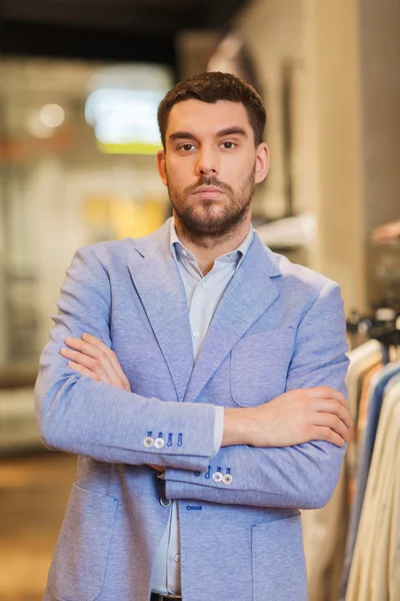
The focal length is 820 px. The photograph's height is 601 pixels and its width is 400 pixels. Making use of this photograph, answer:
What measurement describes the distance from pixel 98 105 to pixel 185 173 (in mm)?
7670

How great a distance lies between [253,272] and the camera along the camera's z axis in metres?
1.90

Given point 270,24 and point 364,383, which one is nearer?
point 364,383

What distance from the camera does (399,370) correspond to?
2.44 m

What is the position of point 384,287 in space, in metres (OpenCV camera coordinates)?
(0.83, -0.06, 3.69)

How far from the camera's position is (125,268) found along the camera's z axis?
195cm

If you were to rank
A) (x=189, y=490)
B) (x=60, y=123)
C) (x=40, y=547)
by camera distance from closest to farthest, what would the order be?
(x=189, y=490) < (x=40, y=547) < (x=60, y=123)

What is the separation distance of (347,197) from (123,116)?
564cm

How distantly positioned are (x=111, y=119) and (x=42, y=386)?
7879 millimetres

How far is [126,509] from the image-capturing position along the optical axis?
178 cm

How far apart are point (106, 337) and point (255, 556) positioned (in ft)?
1.91

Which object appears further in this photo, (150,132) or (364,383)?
(150,132)

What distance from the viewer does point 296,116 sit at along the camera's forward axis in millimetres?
5367

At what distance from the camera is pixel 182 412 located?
1.64 metres

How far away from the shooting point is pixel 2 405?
849cm

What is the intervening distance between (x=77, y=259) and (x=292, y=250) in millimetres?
2792

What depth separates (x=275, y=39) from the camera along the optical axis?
586cm

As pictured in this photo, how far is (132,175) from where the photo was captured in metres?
9.39

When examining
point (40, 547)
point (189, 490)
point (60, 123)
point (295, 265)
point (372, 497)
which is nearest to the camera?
point (189, 490)

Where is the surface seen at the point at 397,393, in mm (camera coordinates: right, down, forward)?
(551, 258, 2301)

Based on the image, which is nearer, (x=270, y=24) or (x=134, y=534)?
(x=134, y=534)

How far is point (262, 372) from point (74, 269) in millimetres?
514

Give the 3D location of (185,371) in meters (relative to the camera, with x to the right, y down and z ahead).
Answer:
(-0.03, 0.15, 1.79)
